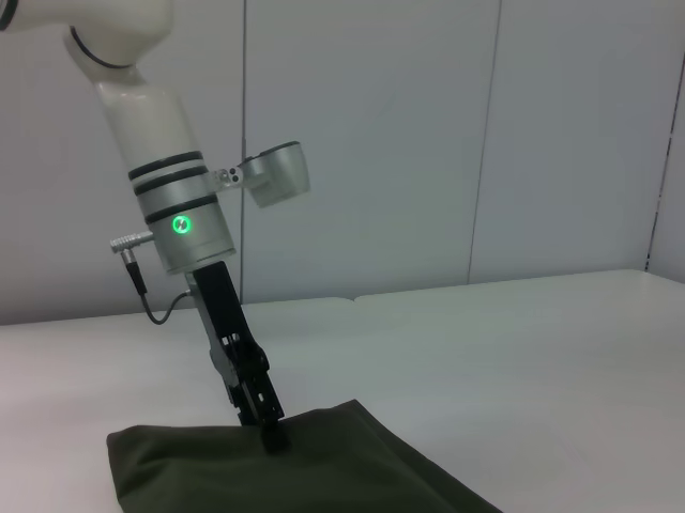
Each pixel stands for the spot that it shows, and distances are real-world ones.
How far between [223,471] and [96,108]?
0.509 meters

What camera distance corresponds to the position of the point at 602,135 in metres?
1.106

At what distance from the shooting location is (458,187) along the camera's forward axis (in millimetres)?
1027

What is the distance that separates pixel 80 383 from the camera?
64.8 cm

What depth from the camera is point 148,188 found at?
0.476 metres

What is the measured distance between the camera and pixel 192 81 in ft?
2.719

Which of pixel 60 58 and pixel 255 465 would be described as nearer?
pixel 255 465

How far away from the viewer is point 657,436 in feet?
1.959

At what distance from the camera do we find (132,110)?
0.475 m

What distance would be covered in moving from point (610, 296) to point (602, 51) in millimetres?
395

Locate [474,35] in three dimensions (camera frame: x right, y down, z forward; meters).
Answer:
(0.186, -0.329, 0.962)

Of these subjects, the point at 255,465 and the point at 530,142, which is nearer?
the point at 255,465

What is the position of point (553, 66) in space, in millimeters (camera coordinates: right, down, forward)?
(323, -303, 1030)

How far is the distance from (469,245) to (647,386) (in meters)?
0.415

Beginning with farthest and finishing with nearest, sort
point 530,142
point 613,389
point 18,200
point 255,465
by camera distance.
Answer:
point 530,142
point 18,200
point 613,389
point 255,465

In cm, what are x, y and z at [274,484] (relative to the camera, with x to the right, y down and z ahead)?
(-5.4, 16.6, 47.8)

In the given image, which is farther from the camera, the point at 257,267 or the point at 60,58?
the point at 257,267

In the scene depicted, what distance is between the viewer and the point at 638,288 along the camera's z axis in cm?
109.3

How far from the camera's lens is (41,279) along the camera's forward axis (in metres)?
0.824

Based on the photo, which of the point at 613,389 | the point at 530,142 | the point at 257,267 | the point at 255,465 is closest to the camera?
the point at 255,465

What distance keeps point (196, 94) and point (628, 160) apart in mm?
751

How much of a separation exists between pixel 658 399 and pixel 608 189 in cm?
55.6

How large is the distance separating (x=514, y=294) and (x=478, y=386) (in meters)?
0.367
